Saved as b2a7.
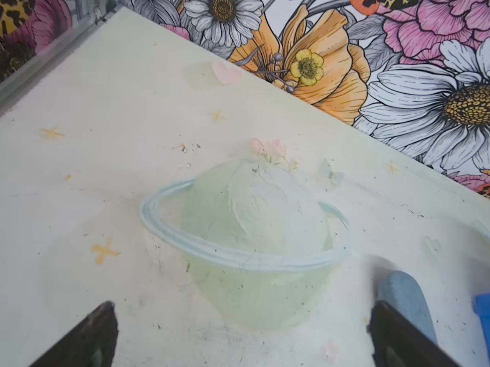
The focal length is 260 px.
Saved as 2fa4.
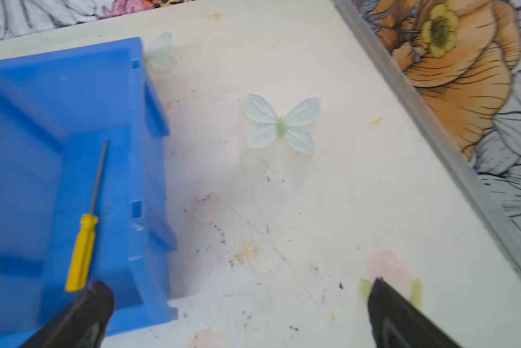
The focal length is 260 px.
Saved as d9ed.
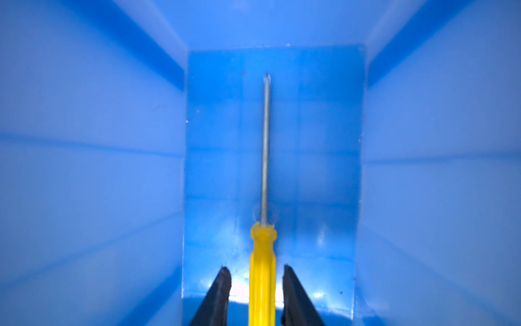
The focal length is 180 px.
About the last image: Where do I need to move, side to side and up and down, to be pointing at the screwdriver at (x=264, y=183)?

right by 7 mm, then up by 21 mm

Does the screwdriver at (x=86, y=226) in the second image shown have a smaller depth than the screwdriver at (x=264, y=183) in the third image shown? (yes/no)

no

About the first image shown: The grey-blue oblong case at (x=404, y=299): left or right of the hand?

right

